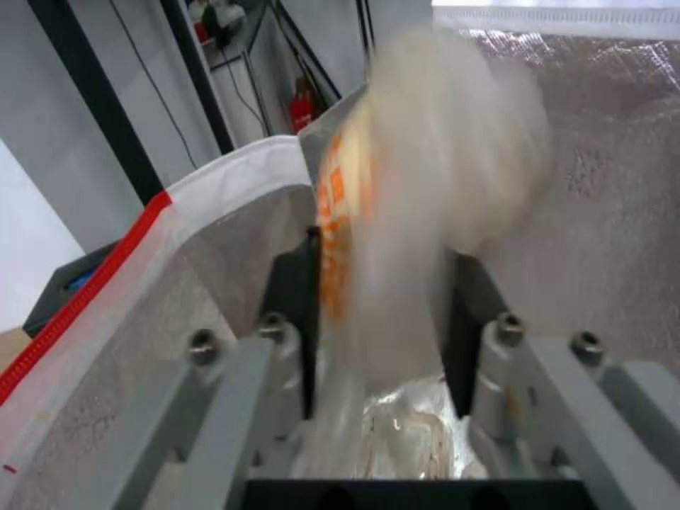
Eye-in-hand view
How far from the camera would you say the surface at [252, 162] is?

242 mm.

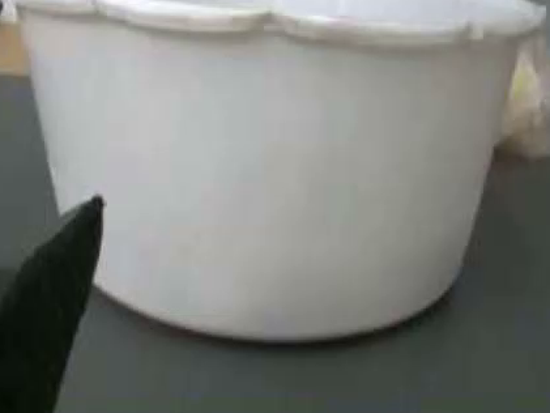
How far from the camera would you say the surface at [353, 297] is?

242 mm.

